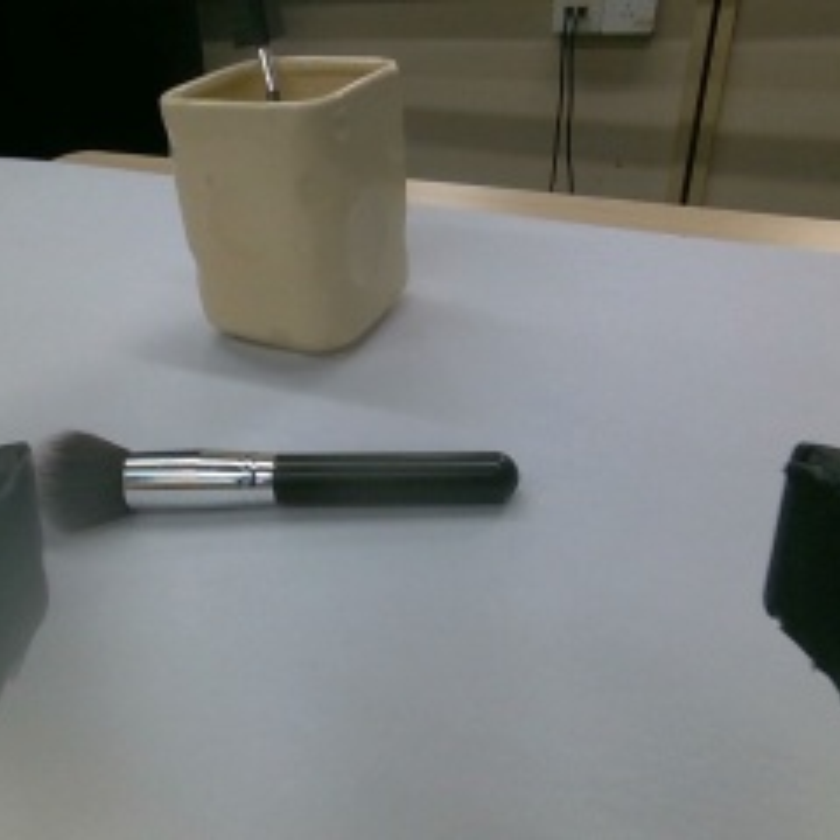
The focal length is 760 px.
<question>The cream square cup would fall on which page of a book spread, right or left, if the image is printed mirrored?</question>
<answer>right</answer>
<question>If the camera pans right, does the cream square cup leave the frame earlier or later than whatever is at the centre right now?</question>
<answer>earlier</answer>
